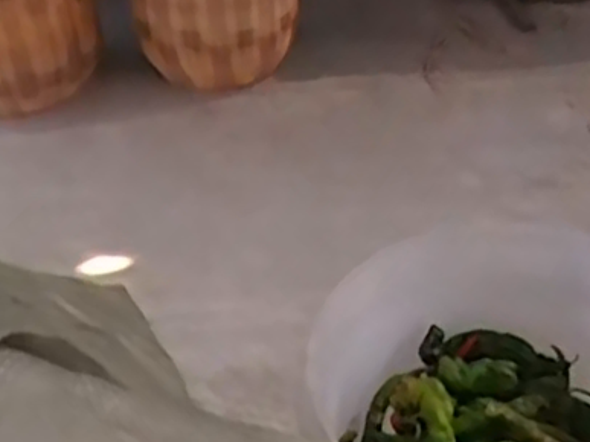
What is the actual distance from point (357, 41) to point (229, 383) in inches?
34.91

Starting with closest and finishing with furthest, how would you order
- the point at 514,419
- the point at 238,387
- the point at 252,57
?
the point at 514,419, the point at 238,387, the point at 252,57

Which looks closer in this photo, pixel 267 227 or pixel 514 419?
pixel 514 419

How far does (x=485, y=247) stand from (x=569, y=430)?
14.4 cm

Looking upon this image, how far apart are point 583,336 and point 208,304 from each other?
0.723m

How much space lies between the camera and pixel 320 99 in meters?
1.726

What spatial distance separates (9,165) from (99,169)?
18.2cm

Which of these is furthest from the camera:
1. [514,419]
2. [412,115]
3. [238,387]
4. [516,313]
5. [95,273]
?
[412,115]

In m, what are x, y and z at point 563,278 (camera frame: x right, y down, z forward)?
(0.190, 0.041, 0.655)

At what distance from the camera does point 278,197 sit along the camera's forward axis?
1.499 metres

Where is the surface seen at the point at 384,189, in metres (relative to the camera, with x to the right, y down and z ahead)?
(0.145, -0.050, 1.502)

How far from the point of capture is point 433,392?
60.7cm

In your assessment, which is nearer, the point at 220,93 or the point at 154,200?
the point at 154,200

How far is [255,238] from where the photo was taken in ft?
4.894

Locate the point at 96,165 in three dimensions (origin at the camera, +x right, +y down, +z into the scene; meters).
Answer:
(-0.339, -0.096, 1.647)

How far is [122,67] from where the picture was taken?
2.036 meters

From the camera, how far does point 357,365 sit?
2.111 ft

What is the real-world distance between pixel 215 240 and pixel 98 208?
198 millimetres

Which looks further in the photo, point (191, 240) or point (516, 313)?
point (191, 240)

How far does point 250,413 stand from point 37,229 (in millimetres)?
555

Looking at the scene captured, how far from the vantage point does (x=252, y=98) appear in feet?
5.954

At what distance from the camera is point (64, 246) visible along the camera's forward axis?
1479 millimetres

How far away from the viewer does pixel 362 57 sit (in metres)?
1.863
